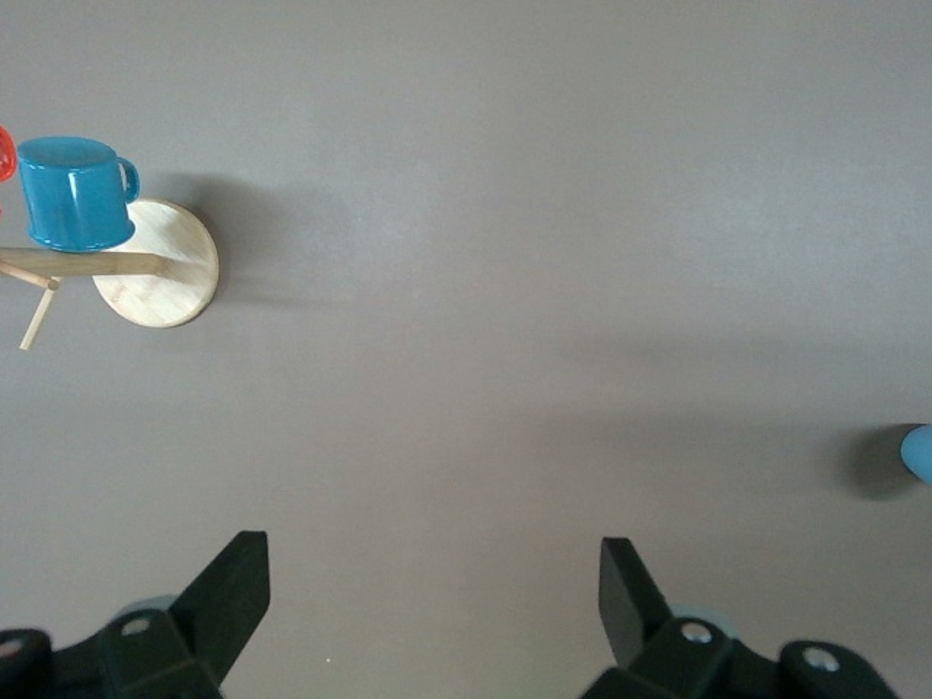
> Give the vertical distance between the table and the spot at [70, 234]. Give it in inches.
around 6.0 inches
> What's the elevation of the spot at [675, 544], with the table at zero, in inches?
around 0.0 inches
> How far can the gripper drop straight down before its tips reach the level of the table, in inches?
around 17.2 inches
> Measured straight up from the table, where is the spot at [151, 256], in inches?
around 1.0 inches
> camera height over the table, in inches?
around 23.2 inches
